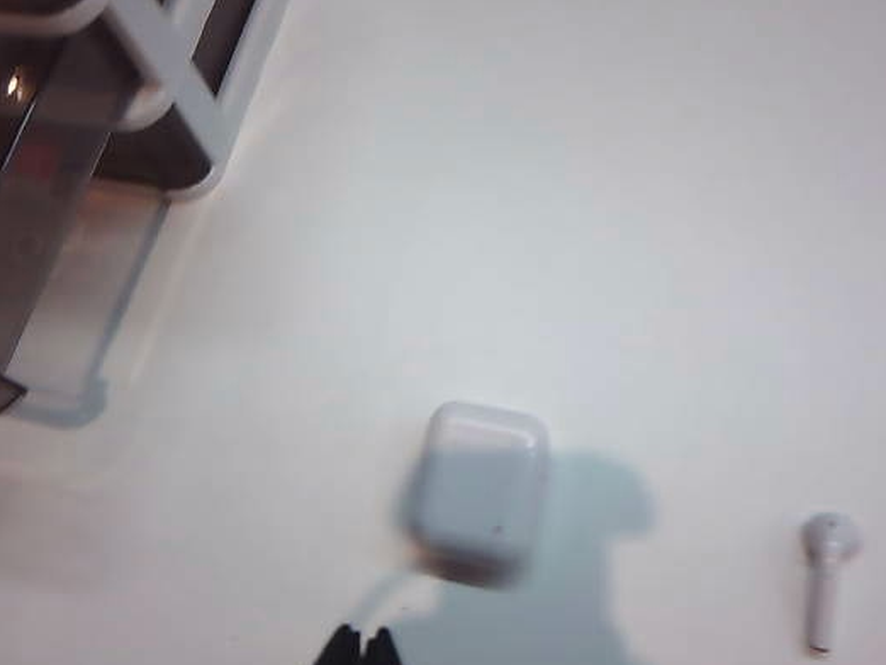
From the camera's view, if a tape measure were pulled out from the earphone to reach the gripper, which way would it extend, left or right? Left
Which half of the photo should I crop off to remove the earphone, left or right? Right
